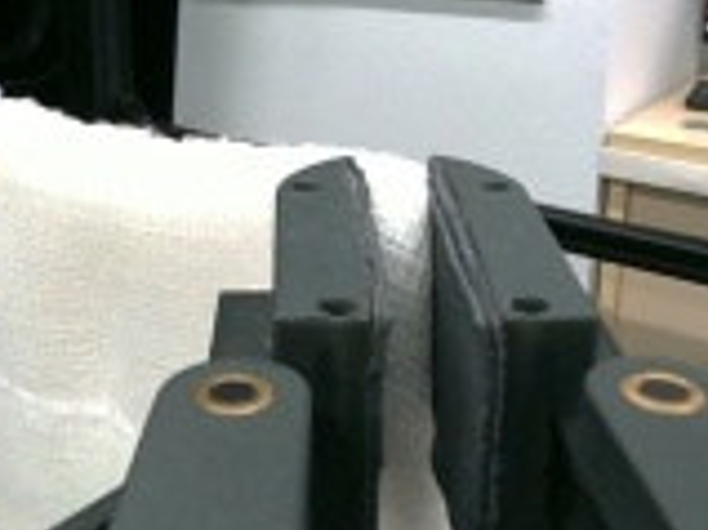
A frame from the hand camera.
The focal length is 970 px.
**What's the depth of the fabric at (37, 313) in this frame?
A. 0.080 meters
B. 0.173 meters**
B

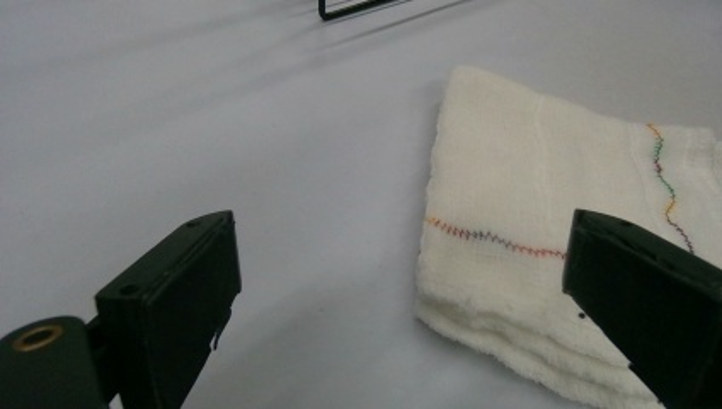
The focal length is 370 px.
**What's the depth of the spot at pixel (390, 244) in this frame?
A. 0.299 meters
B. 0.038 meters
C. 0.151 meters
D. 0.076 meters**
C

